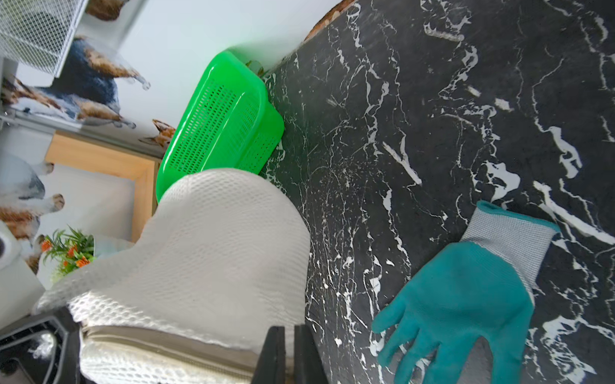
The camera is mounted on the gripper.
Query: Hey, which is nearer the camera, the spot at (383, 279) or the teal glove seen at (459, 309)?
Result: The teal glove seen at (459, 309).
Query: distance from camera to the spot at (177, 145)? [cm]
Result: 62.7 centimeters.
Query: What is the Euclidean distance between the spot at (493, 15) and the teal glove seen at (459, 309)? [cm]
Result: 33.6 centimeters.
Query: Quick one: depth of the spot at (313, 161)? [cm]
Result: 46.6 centimeters.
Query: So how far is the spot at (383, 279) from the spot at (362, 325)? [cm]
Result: 6.8 centimeters.
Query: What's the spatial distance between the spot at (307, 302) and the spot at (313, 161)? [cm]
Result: 22.7 centimeters.
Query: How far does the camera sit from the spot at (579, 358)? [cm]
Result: 24.3 centimeters.
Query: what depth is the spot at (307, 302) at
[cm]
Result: 41.8 centimeters.
